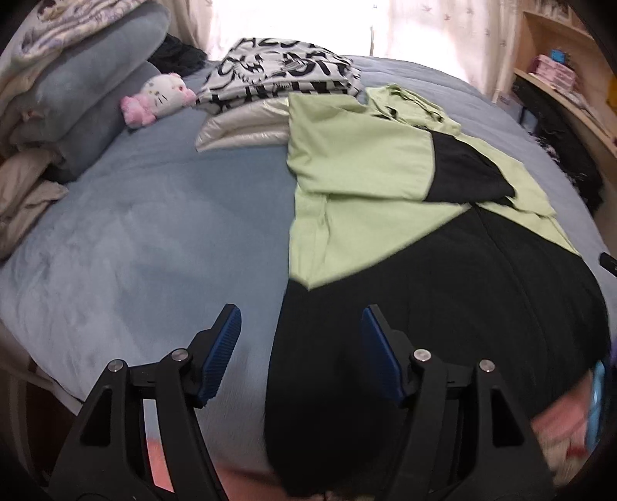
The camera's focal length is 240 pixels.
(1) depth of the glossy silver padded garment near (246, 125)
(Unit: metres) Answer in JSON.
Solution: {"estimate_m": 0.408}
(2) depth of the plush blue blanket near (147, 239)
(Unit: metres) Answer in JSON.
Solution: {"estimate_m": 0.288}
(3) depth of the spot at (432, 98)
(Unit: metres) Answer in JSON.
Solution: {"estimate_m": 0.690}
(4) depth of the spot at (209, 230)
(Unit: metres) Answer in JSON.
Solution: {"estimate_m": 0.298}
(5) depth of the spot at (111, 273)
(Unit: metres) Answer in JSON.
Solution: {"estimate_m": 0.247}
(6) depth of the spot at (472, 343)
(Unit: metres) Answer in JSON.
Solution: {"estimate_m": 0.184}
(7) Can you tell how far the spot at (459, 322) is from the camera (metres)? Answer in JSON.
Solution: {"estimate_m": 0.203}
